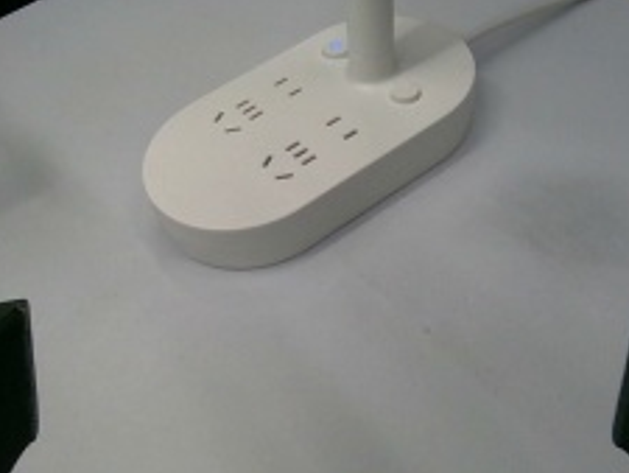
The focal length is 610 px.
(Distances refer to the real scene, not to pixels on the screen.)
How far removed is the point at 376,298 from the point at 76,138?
21.5 cm

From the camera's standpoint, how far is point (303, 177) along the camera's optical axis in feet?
0.902

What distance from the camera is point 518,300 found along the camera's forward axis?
0.258 metres

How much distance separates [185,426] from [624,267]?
0.630 feet

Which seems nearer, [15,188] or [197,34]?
[15,188]

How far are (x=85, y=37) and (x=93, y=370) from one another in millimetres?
278

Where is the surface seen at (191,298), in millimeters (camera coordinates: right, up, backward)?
(-57, -29, -277)

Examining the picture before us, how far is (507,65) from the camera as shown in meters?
0.355

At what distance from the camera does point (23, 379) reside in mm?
83

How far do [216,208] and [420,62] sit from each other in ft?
0.428

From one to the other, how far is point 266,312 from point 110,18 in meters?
0.295

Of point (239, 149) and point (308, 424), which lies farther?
point (239, 149)

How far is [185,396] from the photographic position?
0.245 meters

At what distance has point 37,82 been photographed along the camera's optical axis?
16.04 inches

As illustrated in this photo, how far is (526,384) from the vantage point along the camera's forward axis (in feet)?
0.767

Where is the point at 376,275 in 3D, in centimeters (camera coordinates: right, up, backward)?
(2.7, -1.8, -27.4)

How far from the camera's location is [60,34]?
17.40 inches

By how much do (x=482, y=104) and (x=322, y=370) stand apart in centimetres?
17.5

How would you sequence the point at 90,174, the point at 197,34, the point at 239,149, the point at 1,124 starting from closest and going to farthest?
the point at 239,149 → the point at 90,174 → the point at 1,124 → the point at 197,34

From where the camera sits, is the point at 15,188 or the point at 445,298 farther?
the point at 15,188

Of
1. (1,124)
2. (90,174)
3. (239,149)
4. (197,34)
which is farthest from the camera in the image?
(197,34)

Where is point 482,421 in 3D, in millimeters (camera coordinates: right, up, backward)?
(61, -68, -226)

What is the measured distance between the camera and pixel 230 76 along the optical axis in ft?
1.250
